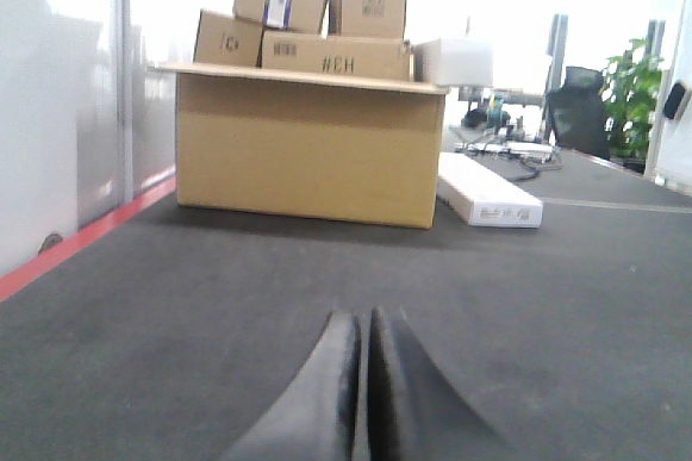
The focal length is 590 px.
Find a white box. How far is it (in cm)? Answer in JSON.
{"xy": [450, 62], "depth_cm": 88.4}
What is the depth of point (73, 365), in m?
0.496
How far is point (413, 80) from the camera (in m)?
1.097
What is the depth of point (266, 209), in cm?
101.0
